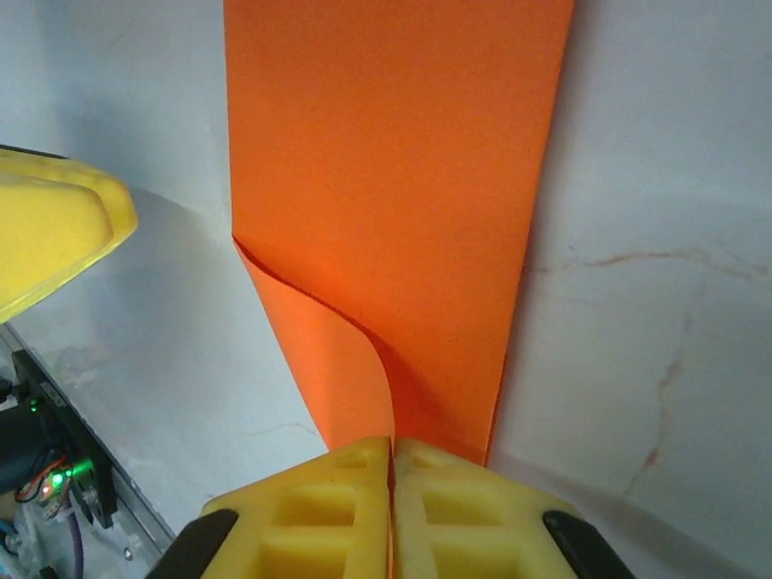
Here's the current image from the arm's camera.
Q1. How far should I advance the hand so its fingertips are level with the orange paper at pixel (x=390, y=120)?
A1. Approx. 0.034 meters

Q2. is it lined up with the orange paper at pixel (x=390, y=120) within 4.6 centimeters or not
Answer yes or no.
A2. No

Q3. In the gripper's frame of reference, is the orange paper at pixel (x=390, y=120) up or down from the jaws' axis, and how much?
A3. Up: 0.060 meters

